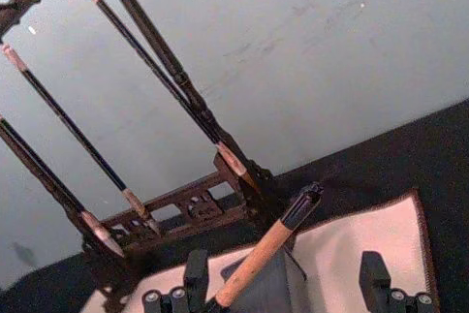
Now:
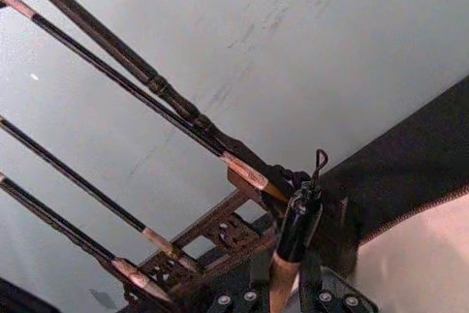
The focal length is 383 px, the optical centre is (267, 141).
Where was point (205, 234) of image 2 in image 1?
[176, 204]
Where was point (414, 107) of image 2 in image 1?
[357, 139]
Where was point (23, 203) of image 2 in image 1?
[13, 145]
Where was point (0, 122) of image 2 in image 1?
[24, 71]
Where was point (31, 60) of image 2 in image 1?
[34, 15]
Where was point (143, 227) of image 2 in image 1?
[124, 187]
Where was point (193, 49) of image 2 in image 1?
[193, 49]
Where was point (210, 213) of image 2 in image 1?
[187, 187]
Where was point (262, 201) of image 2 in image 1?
[237, 184]
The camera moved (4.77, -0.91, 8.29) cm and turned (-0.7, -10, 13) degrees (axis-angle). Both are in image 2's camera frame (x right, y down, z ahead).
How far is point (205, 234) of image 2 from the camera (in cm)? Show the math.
In image 1: (176, 204)
Lens distortion: small
Without the rotation = (176, 204) rotated by (0.7, 10, -13) degrees = (259, 209)
Parallax in x = 259 - 205 = 54 px
Pixels from centre = 259 - 267 = -8 px
Depth = (focal length * move right - pixels from centre * move ahead) / parallax = (383 * 4.77 - (-8) * 8.29) / 54 = (1826.91 - (-66.32)) / 54 = 1893.23 / 54 = 35.1 cm
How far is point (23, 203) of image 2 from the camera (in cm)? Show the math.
In image 1: (13, 145)
Lens distortion: small
Without the rotation = (13, 145) rotated by (0.7, 10, -13) degrees = (106, 185)
Parallax in x = 106 - 23 = 83 px
Pixels from centre = 106 - 267 = -161 px
Depth = (focal length * move right - pixels from centre * move ahead) / parallax = (383 * 4.77 - (-161) * 8.29) / 83 = (1826.91 - (-1334.69)) / 83 = 3161.6 / 83 = 38.1 cm
